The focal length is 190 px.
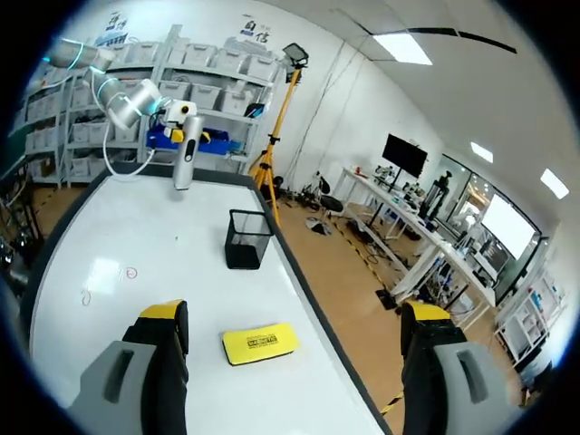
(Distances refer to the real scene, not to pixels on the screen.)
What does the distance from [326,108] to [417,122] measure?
2468 mm

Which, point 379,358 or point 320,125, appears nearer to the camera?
point 379,358

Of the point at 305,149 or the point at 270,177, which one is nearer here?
the point at 270,177

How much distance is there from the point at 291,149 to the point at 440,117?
3299 millimetres

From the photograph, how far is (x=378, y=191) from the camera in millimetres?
1934

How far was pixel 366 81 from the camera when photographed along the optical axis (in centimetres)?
227.0

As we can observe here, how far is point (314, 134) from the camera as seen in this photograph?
2515mm

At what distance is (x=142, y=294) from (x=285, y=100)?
72.60 inches

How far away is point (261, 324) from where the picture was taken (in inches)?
11.21

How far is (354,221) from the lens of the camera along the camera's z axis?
2.979 metres

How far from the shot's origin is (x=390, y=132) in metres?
3.028

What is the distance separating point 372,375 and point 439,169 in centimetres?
573.2

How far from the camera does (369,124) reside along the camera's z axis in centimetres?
276.2

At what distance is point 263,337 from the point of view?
0.241 m

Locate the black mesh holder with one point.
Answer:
(247,239)

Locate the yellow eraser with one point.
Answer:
(261, 343)

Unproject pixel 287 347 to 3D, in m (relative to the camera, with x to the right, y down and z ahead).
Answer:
(-0.010, 0.187, 0.240)

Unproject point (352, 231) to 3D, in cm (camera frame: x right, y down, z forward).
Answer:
(81.0, 13.5, 261.8)

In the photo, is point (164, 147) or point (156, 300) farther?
point (164, 147)
